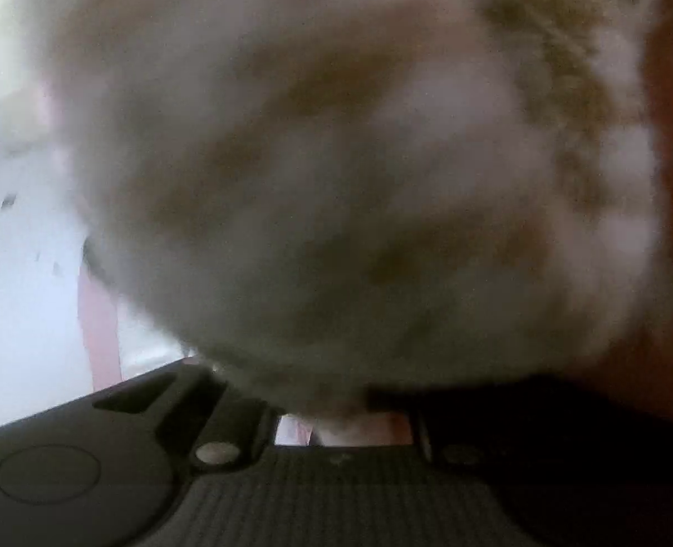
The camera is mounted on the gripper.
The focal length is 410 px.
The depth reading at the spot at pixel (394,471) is fifty-eight millimetres.
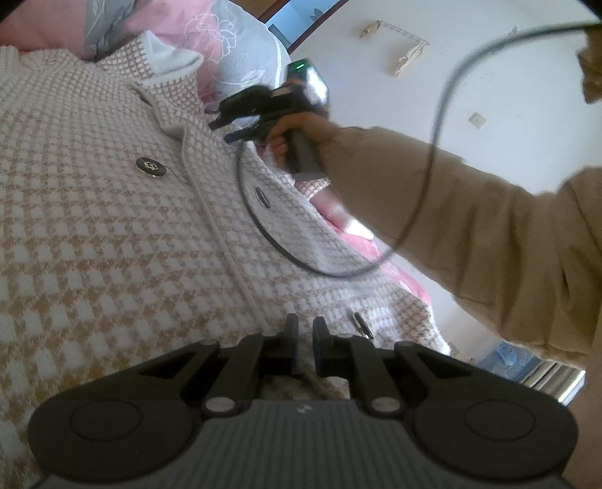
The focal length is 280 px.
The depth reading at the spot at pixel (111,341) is eighty millimetres.
